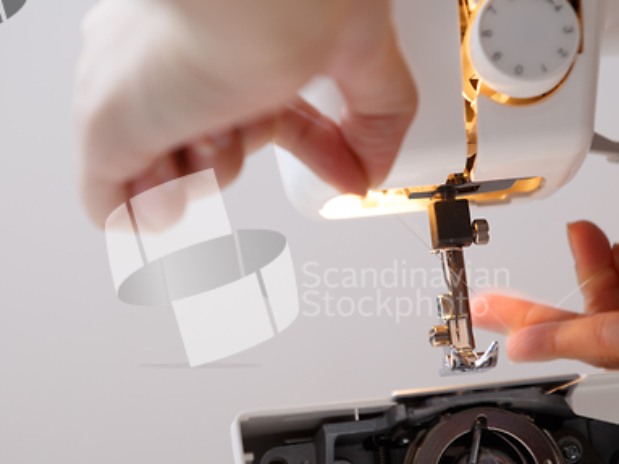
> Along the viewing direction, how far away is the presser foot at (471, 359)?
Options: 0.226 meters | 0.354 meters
0.354 meters
